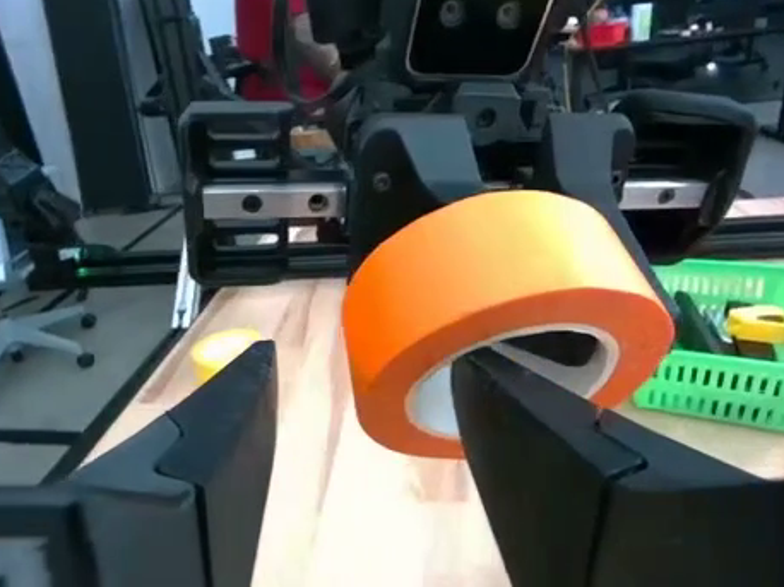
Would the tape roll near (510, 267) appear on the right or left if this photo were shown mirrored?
Left.
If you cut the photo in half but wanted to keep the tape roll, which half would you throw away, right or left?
Left.
